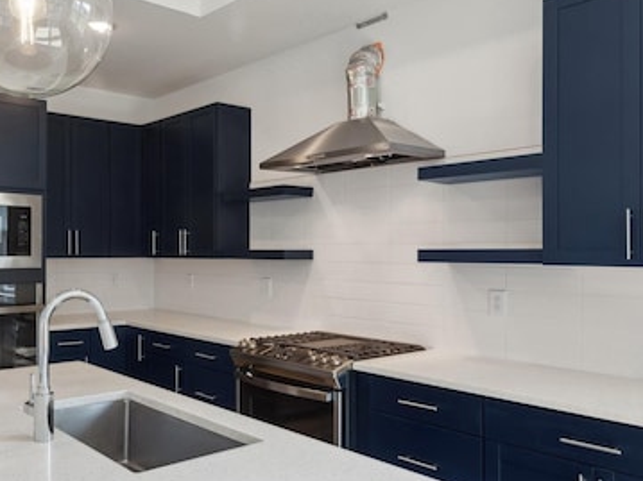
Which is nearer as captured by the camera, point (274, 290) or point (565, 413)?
point (565, 413)

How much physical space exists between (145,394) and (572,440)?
141 cm

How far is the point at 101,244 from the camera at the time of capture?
14.4 feet

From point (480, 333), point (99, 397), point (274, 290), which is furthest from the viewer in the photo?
point (274, 290)

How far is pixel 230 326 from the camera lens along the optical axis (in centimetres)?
406

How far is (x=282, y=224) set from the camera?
159 inches

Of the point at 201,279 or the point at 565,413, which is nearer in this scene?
the point at 565,413

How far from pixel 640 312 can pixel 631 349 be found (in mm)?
151

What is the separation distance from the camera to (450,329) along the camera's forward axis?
3.20 metres

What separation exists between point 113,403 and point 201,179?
2273 mm

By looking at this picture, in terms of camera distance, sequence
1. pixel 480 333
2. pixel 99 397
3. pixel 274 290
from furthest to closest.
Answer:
pixel 274 290, pixel 480 333, pixel 99 397

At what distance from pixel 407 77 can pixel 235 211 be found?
1418 millimetres

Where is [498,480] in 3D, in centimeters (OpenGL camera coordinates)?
(62, -87, -241)

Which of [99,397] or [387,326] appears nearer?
[99,397]

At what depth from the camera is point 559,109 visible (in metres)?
2.55

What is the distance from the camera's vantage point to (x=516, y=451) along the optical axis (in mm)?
2357

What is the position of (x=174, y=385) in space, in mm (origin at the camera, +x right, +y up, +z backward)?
(-907, -894, -3821)

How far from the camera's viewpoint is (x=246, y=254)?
390cm

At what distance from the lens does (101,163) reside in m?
4.41

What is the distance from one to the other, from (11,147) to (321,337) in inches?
86.8

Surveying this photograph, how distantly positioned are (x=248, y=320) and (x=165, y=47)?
185 cm

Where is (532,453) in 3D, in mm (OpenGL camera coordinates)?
(711, -733, -2318)

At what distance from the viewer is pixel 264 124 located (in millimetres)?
4126
